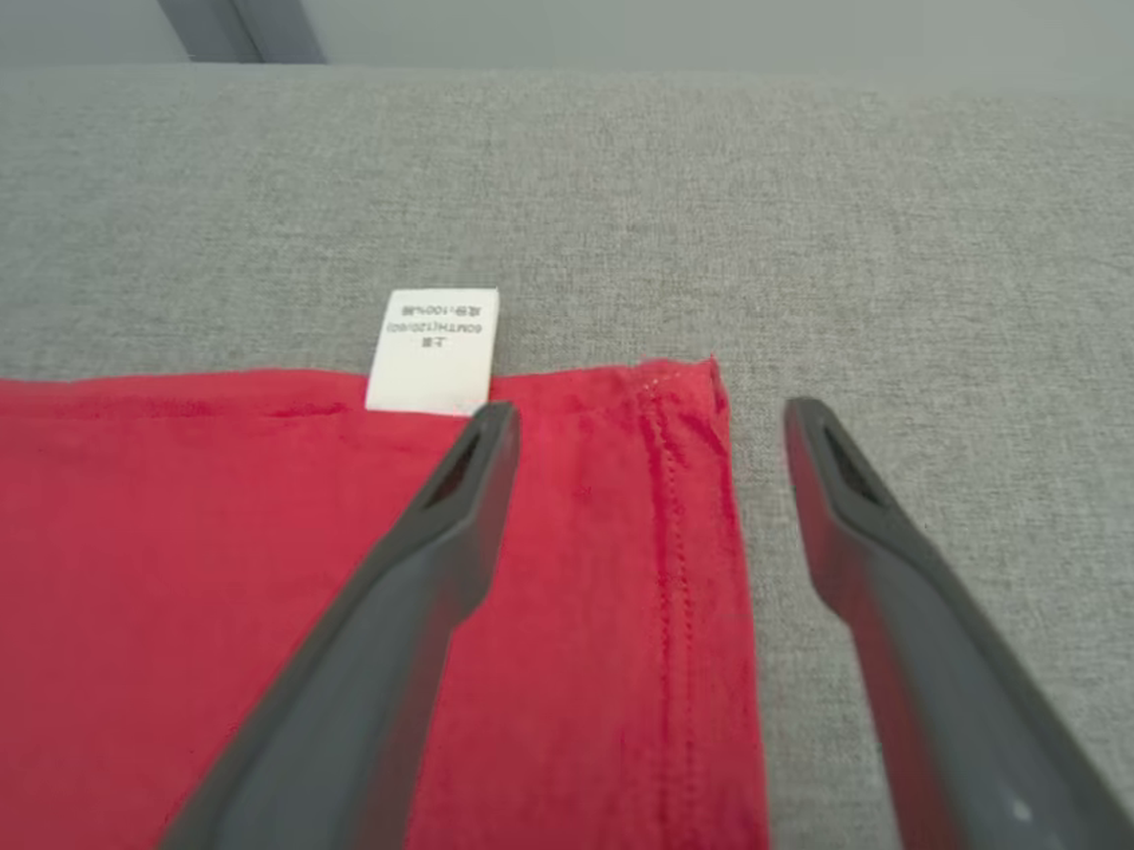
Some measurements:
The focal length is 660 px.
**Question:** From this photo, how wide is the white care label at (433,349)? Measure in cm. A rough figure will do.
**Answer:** 3 cm wide.

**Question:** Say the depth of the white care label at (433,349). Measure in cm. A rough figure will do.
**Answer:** Depth: 15 cm.

